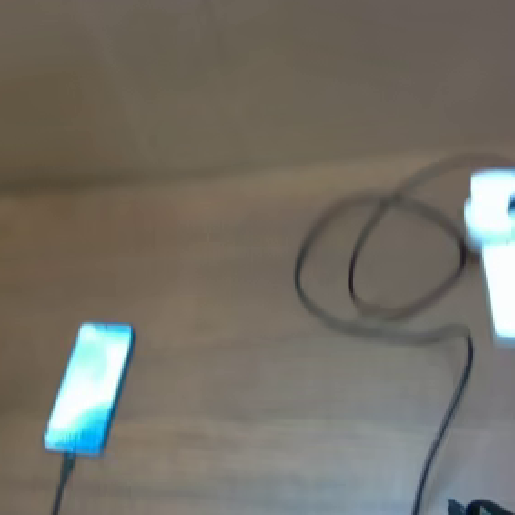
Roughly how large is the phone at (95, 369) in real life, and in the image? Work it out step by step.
Real span ≈ 16.0 cm
Edge pixels: (70, 451), (110, 324)
Apparent span = √((110 − 70)² + (451 − 324)²) = 133 px
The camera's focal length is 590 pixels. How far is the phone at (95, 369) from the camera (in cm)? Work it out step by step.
Distance from the camera = focal length × real span ÷ apparent span = 590 × 16.0 ÷ 133 = 71.0 cm
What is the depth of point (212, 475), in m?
0.598
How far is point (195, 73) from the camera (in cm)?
70.6
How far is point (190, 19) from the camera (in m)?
0.646
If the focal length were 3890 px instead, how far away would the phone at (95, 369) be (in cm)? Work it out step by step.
Distance from the camera = focal length × real span ÷ apparent span = 3890 × 16.0 ÷ 133 = 468.0 cm
